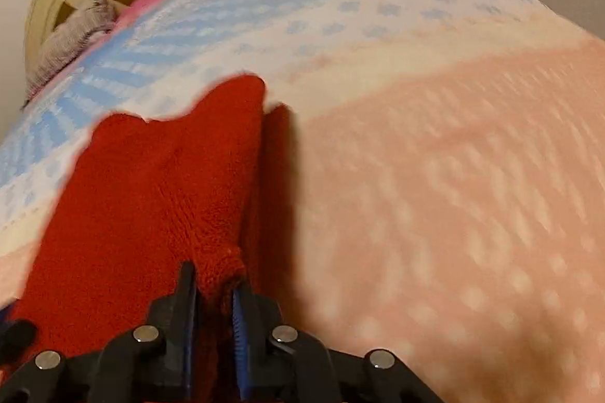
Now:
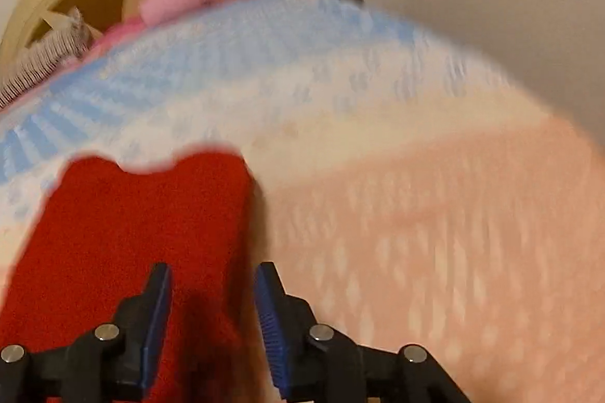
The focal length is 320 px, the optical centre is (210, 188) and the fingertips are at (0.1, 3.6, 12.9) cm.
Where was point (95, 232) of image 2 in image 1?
[121, 185]
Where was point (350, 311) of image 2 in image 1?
[404, 240]
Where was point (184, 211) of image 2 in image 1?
[209, 149]
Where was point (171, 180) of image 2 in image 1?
[195, 121]
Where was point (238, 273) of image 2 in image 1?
[277, 206]
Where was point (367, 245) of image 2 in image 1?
[416, 166]
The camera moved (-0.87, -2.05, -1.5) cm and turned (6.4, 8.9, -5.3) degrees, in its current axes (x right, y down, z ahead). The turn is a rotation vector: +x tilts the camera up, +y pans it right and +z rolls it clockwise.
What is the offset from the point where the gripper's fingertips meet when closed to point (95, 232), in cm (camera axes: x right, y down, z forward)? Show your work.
Same point in image 1: (121, 185)
Lens distortion: too large to triangulate
Depth by eye ≈ 23.3 cm
Right of the camera ≈ -8.8 cm
Down from the camera ≈ 3.4 cm
Offset = (right, down, depth) − fingertips = (-8.8, 3.4, 23.3) − (0.1, 3.6, 12.9) = (-8.9, -0.2, 10.4) cm
Is that point where the fingertips would close? no
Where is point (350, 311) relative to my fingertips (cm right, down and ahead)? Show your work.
Same point in image 1: (404, 240)
Lens distortion: too large to triangulate
Depth by eye ≈ 15.7 cm
Right of the camera ≈ 7.8 cm
Down from the camera ≈ 6.8 cm
Offset = (right, down, depth) − fingertips = (7.8, 6.8, 15.7) − (0.1, 3.6, 12.9) = (7.7, 3.2, 2.8) cm
Is that point where the fingertips would close? no
